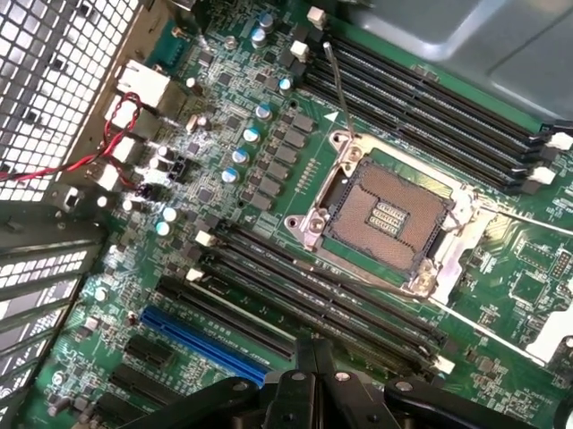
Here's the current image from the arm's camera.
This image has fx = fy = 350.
Query: How far off is the bare processor socket at (x=386, y=214) from whoever took this picture?
A. 370 mm
B. 206 mm
Result: B.
Query: How far off is pixel (x=430, y=38) from whoever took this picture?
A. 192 mm
B. 518 mm
C. 316 mm
D. 117 mm
Result: A.
Query: How far off is pixel (x=397, y=132) from whoever took this picture?
A. 957 mm
B. 201 mm
C. 438 mm
D. 92 mm
Result: B.
Query: How far off is pixel (x=178, y=147) from whoever took this picture?
A. 211 mm
B. 693 mm
C. 383 mm
Result: A.
Query: How far off is pixel (x=376, y=272) from whoever took this picture?
A. 207 mm
B. 416 mm
C. 103 mm
Result: A.
Query: How far off is pixel (x=217, y=59) from whoever took this picture?
A. 210 mm
B. 120 mm
C. 39 mm
D. 69 mm
Result: A.
